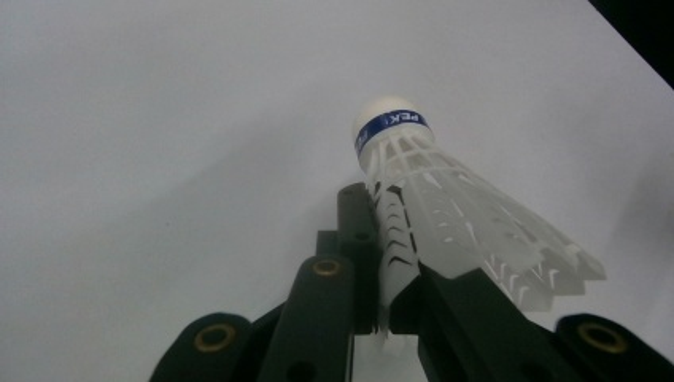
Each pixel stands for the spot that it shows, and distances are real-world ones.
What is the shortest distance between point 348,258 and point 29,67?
0.517ft

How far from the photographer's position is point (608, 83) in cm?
29.5

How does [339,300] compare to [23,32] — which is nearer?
[339,300]

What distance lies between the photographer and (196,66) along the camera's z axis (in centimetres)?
16.7

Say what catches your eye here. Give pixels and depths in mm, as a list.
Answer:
- shuttlecock (445, 209): 85 mm

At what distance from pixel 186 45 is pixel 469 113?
17.1 centimetres

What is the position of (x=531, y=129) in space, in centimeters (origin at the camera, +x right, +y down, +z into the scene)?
(13.7, -4.3, 24.1)

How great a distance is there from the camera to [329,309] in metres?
0.06

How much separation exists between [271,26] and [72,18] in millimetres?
91

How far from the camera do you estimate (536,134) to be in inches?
9.50

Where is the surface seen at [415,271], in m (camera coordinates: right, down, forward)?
(0.017, 0.017, 0.074)

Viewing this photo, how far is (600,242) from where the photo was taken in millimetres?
225

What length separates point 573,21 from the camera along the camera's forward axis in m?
0.31

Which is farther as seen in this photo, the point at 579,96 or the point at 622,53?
the point at 622,53

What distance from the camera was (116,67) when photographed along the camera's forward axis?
15.3 centimetres

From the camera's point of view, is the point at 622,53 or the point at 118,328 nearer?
the point at 118,328

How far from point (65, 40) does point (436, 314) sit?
0.18m

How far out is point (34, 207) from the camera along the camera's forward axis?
0.12m
